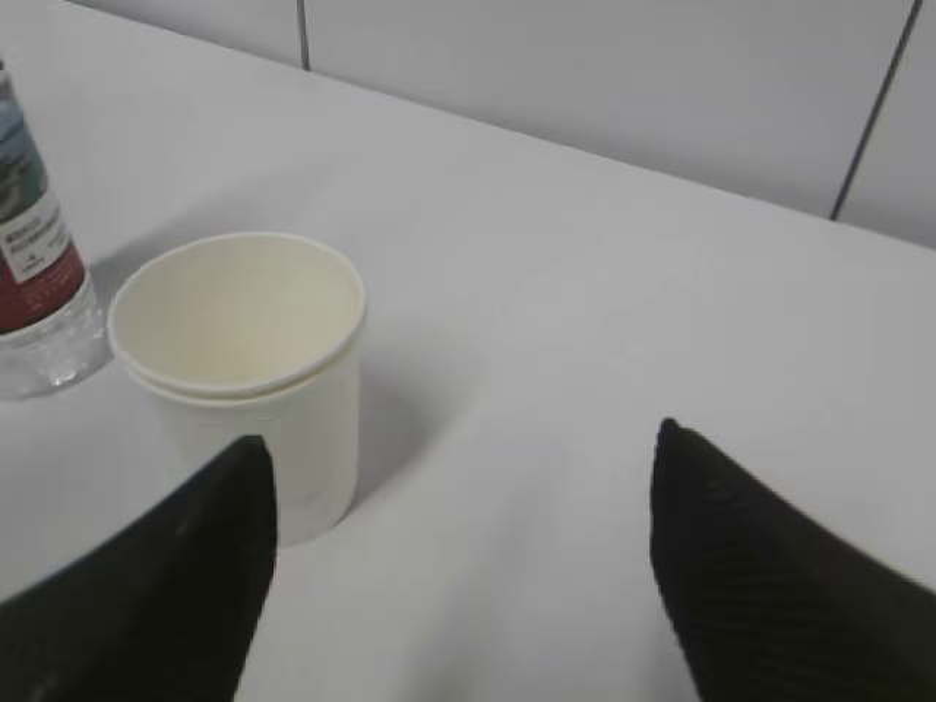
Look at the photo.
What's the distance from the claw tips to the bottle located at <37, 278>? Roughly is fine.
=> 9 in
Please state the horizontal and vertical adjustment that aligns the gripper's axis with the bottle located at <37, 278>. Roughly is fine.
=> 6 in to the left and 1 in down
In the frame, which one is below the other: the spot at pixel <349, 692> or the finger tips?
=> the spot at pixel <349, 692>
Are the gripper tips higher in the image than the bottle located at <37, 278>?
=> no
